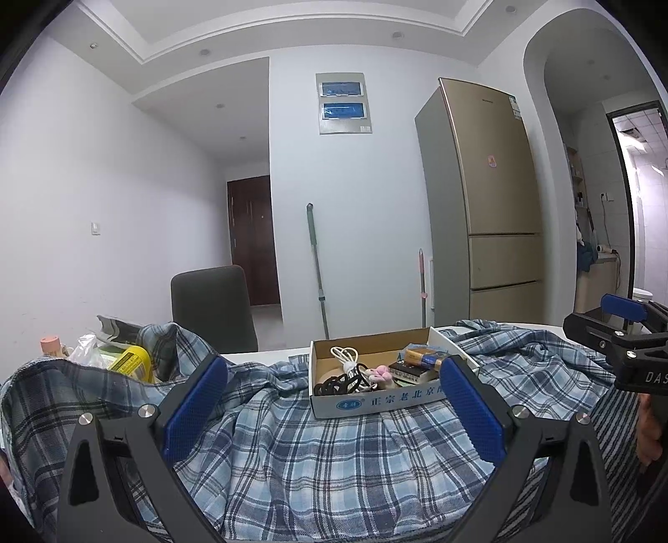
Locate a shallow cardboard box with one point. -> 376,403
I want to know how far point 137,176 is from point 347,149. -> A straight line from point 137,176 to point 347,149 would be 178.4 centimeters long.
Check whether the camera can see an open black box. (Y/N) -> N
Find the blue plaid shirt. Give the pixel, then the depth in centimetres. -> 326,451, 24.3 centimeters
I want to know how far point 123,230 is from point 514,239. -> The straight-line distance between point 123,230 and point 514,239 is 258.1 centimeters.
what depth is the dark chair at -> The dark chair appears at a camera distance of 103.1 centimeters.
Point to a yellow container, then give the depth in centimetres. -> 134,361, 24.1 centimeters
